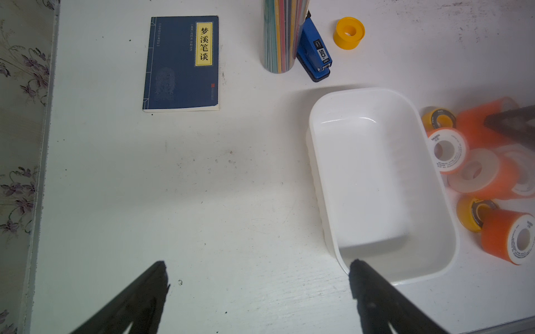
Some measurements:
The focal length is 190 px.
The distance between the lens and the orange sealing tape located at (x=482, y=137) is 29.4 cm.
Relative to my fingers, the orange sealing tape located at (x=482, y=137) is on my right.
